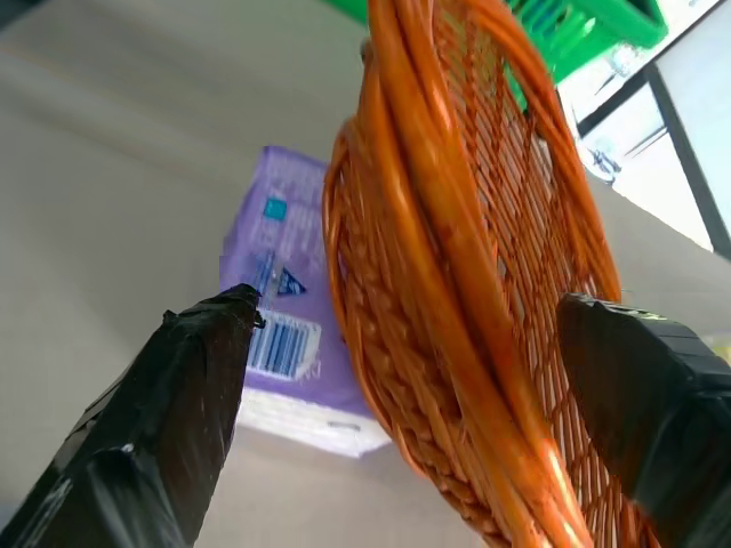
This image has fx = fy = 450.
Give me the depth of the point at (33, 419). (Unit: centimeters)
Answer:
around 16.7 cm
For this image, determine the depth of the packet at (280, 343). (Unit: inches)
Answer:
around 6.4 in
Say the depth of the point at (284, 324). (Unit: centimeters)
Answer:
around 16.6 cm
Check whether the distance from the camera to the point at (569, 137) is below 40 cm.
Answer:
yes
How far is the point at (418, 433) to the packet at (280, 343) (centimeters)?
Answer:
around 5.9 cm
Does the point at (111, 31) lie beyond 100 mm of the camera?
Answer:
yes
